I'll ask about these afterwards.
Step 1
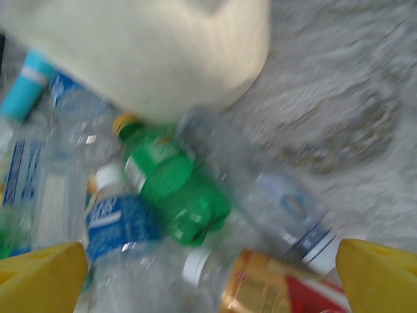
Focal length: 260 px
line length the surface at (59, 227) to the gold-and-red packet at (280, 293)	21 cm
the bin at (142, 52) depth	19 cm
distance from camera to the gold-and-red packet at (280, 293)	18 cm
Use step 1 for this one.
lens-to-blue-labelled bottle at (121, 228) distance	23 cm
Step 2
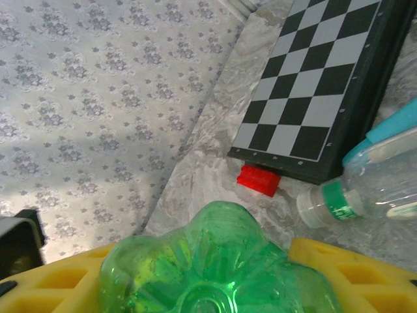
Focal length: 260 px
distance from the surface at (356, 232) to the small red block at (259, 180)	14 cm
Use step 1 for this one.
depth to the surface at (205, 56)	22 cm
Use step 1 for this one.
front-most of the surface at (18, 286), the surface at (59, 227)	the surface at (18, 286)
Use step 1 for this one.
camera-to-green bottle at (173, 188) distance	23 cm
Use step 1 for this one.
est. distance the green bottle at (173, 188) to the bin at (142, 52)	11 cm
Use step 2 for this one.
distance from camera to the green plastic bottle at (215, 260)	6 cm
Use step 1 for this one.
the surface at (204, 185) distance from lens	23 cm
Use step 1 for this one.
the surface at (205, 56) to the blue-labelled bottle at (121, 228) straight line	17 cm
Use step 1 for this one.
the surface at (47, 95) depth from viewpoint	40 cm
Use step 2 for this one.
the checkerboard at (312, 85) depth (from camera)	32 cm
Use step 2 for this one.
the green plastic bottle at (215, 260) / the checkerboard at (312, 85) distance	31 cm
